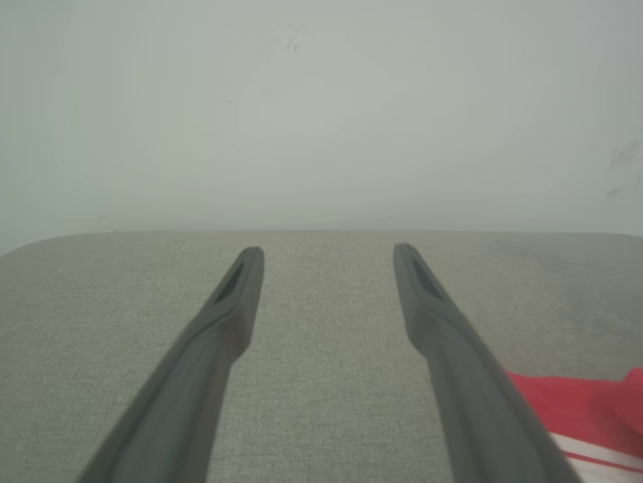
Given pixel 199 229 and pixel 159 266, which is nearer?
pixel 159 266

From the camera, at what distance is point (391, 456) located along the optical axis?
233mm

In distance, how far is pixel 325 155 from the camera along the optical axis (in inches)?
25.12

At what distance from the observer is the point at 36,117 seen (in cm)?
57.8

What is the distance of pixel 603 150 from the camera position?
2.164ft

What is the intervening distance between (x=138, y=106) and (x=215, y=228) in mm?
260

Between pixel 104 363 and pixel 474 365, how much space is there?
0.325 metres

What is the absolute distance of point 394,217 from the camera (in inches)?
28.25

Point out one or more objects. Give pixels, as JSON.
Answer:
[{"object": "garment", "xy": [587, 396]}]

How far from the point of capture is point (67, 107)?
572mm

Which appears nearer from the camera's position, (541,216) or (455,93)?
(455,93)

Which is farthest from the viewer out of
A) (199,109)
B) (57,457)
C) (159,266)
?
(199,109)

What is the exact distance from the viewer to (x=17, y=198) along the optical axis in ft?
2.141

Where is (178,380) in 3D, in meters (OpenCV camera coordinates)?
(-0.028, 0.027, 0.067)

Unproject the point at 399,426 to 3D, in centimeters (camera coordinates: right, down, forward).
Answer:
(6.0, 14.1, 25.0)

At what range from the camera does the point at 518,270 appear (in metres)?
0.427

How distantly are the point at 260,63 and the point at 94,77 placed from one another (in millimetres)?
275

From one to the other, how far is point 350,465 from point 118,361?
0.212 metres
